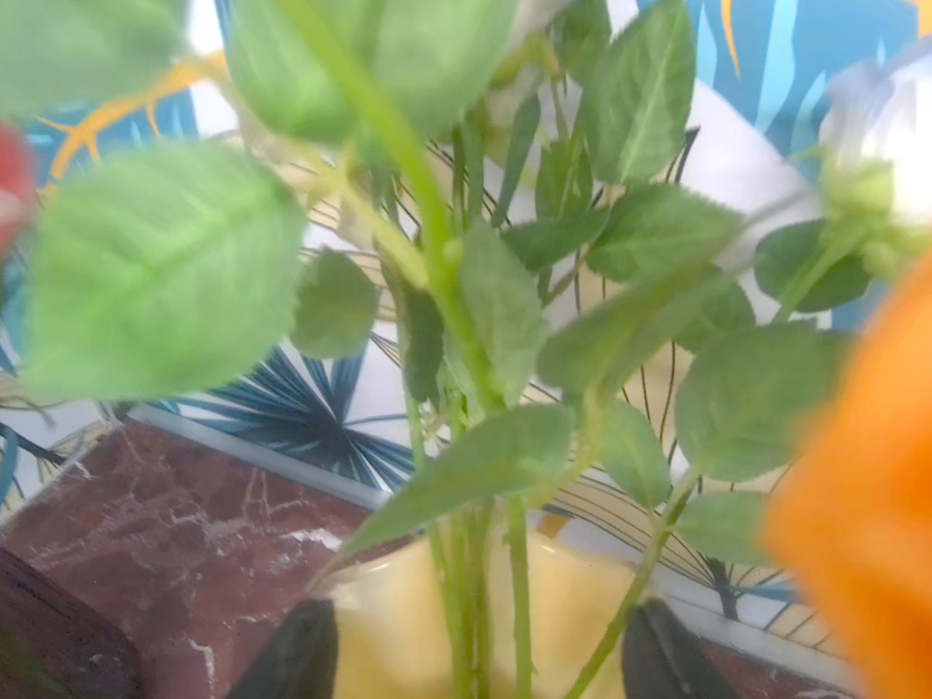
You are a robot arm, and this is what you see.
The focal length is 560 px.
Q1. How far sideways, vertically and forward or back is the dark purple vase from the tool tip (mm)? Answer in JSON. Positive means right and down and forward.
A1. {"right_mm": -266, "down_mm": 228, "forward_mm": 133}

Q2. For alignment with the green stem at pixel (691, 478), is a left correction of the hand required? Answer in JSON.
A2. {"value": false}

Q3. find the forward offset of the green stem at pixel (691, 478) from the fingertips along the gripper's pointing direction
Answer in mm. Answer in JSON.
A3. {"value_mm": 90}

